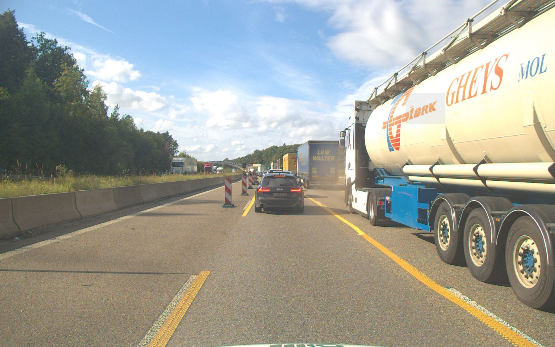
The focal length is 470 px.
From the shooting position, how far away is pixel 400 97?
1133 centimetres

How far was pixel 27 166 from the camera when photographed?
53039 mm

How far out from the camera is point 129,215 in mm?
15773

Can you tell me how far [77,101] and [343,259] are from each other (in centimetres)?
6672

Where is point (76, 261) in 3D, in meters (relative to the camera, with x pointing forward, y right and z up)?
(7.86, -3.47, -1.46)

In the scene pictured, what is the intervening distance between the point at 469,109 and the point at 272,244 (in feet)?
15.6

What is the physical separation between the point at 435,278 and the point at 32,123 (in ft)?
192

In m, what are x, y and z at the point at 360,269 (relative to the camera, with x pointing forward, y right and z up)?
(7.54, 1.27, -1.51)

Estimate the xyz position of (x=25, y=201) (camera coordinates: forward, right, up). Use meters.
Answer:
(11.42, -6.29, -0.71)

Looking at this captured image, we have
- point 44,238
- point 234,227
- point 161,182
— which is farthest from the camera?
point 161,182

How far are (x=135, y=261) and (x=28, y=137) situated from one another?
5468cm

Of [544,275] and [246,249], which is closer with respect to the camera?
[544,275]

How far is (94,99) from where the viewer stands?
245 feet

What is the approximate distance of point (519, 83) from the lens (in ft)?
18.6

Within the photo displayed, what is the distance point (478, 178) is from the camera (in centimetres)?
730

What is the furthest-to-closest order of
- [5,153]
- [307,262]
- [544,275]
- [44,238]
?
1. [5,153]
2. [44,238]
3. [307,262]
4. [544,275]

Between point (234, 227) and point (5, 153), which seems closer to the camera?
point (234, 227)

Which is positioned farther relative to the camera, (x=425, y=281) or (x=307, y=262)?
(x=307, y=262)

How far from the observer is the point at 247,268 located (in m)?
7.39

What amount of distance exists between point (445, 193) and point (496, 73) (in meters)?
3.89

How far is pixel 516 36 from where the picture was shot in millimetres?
6130

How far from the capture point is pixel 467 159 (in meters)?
7.70

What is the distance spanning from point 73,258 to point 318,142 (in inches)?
1269
